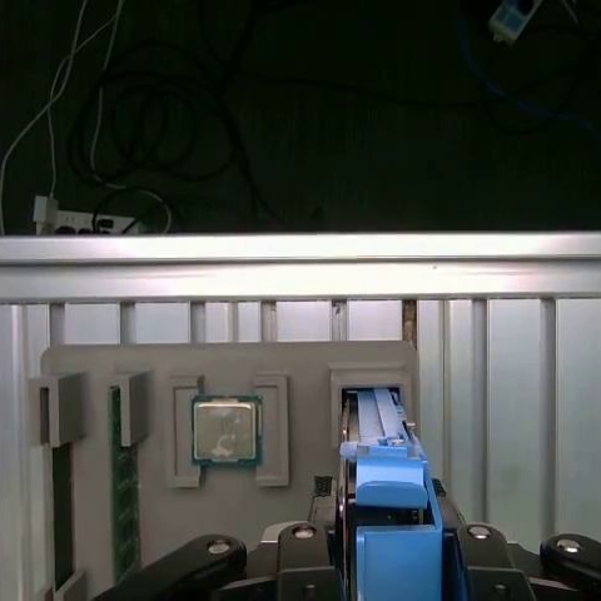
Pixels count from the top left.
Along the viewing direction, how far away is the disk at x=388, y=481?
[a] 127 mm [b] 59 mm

a

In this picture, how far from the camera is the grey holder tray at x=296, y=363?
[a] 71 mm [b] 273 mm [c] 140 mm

b

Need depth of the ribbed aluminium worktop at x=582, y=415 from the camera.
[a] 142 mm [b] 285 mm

b

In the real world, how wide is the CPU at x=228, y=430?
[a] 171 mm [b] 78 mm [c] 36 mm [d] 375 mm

c

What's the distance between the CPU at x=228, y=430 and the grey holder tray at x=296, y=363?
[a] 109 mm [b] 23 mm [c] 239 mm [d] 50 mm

d

